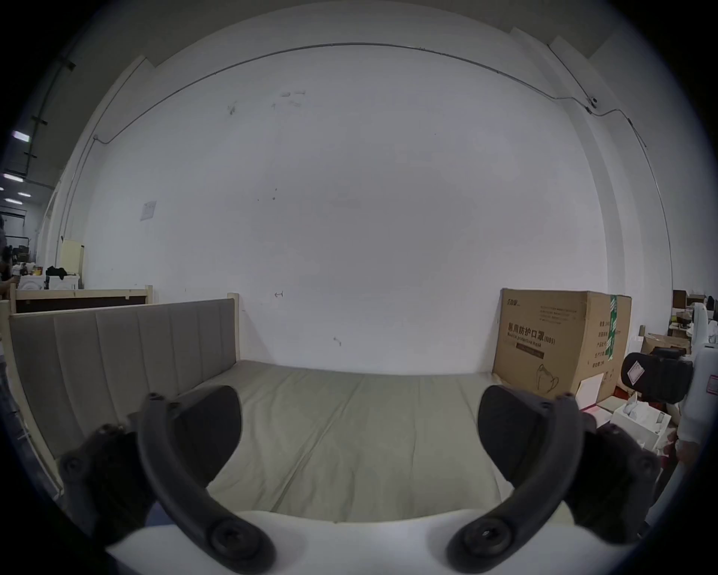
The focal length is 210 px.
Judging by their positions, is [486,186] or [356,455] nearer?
[356,455]

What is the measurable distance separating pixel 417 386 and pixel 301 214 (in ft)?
3.473

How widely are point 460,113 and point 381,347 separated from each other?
165.8 centimetres

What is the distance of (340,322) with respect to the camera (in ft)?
3.562

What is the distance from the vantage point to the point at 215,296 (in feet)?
3.619

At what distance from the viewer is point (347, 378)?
98.8 cm

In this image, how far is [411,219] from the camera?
3.530 ft

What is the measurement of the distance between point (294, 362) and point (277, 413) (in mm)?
476

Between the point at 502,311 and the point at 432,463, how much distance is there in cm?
95.8

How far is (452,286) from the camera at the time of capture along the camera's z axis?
3.525ft

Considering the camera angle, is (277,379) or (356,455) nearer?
(356,455)

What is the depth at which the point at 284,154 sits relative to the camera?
109.1cm

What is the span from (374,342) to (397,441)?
1.936 feet

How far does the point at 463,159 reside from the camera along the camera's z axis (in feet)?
3.475

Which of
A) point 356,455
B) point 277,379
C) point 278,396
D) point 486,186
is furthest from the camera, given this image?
point 486,186

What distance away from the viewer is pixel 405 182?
107.4 centimetres

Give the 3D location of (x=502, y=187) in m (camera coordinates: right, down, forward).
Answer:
(0.909, -0.641, 1.049)

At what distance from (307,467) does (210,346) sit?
2.346 ft

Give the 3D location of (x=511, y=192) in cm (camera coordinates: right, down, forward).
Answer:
(97.6, -61.6, 104.7)

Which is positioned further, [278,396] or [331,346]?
[331,346]

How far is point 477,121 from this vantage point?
1.043m

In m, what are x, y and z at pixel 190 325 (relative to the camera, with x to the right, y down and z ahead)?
(-0.690, 0.149, 0.681)

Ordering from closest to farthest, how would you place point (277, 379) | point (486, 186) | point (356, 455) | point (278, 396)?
point (356, 455) < point (278, 396) < point (277, 379) < point (486, 186)
